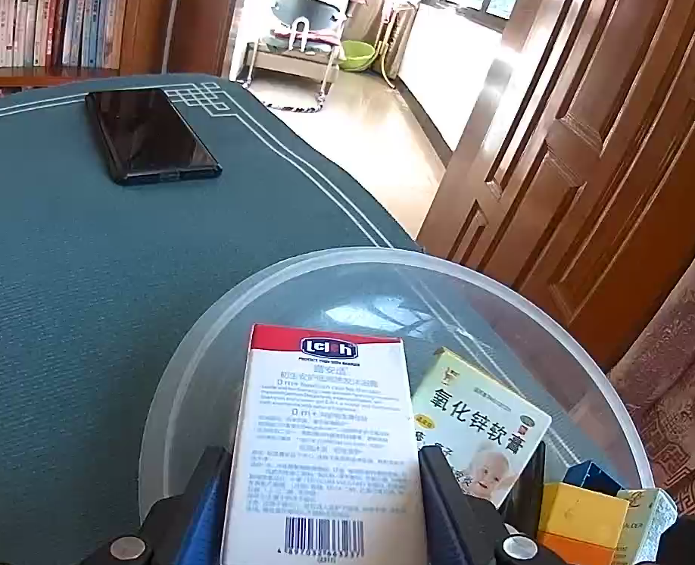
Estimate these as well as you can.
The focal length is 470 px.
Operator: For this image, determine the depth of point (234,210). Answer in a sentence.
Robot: The camera sees point (234,210) at a depth of 28.5 cm.
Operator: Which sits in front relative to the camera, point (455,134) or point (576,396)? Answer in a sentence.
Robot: Between point (455,134) and point (576,396), the one that comes first in depth is point (576,396).
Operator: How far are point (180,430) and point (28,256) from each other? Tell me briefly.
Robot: Straight-line distance, point (180,430) to point (28,256): 15.0 cm.
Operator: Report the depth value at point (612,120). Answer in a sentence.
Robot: Point (612,120) appears at a camera distance of 68.9 cm.
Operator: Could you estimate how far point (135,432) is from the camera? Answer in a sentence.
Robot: Looking through the camera, point (135,432) is about 15.8 cm away.
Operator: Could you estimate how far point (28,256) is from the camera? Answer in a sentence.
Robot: The depth of point (28,256) is 20.4 cm.
